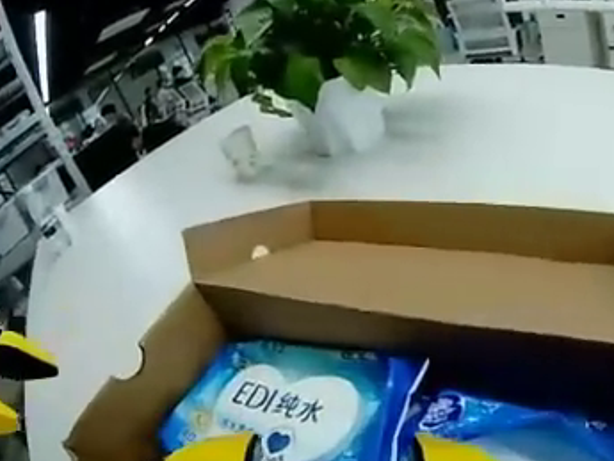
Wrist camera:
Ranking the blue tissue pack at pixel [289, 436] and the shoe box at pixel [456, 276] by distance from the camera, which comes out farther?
shoe box
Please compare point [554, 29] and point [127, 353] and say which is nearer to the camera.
point [127, 353]
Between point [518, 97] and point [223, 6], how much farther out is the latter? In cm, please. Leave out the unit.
457.1
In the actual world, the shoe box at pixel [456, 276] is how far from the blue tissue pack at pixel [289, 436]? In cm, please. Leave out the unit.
14.0
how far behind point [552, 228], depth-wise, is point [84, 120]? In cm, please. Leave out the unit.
473.3
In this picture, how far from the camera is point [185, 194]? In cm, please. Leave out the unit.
74.6
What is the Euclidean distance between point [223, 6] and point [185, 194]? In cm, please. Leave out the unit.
575.5
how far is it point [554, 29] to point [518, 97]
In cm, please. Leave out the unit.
240.3
